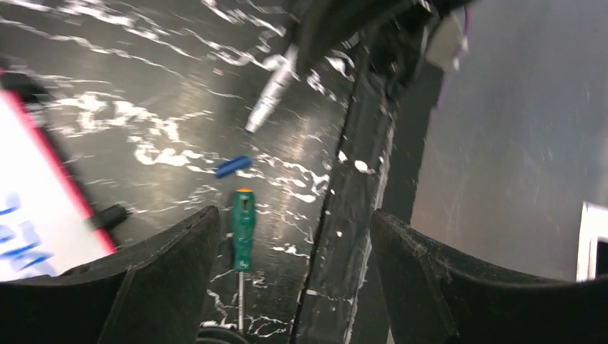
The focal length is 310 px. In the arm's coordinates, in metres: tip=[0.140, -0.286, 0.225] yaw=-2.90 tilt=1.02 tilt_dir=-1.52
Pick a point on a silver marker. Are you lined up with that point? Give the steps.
Silver marker: pixel (282, 78)
Spot straight below the gripper: (243, 210)
Error right in the picture ~ 0.006 m
Error up in the picture ~ 0.089 m
Picture right, in the arm's axes = (cos(yaw), sin(yaw)) = (cos(-2.90), sin(-2.90)) = (-0.971, -0.239)
Picture up, in the arm's axes = (-sin(yaw), cos(yaw)) = (0.239, -0.971)
Move = error right * picture right + error up * picture up = 0.006 * (-0.971, -0.239) + 0.089 * (0.239, -0.971) = (0.015, -0.088) m
Target = tip + move = (0.140, -0.286) + (0.015, -0.088) = (0.155, -0.374) m
Length of the move = sqrt(0.015**2 + (-0.088)**2) = 0.089 m
Lined up (within 0.02 m)? 0.089 >= 0.02, so no
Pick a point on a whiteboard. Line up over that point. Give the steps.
Whiteboard: pixel (51, 240)
Spot straight below the gripper: (243, 210)
Error right in the picture ~ -0.160 m
Error up in the picture ~ -0.024 m
Picture right, in the arm's axes = (cos(yaw), sin(yaw)) = (cos(-2.90), sin(-2.90)) = (-0.971, -0.239)
Picture up, in the arm's axes = (-sin(yaw), cos(yaw)) = (0.239, -0.971)
Move = error right * picture right + error up * picture up = -0.160 * (-0.971, -0.239) + (-0.024) * (0.239, -0.971) = (0.150, 0.062) m
Target = tip + move = (0.140, -0.286) + (0.150, 0.062) = (0.290, -0.224) m
Length of the move = sqrt(0.150**2 + 0.062**2) = 0.162 m
Lined up to begin with (within 0.02 m)? 0.162 >= 0.02, so no
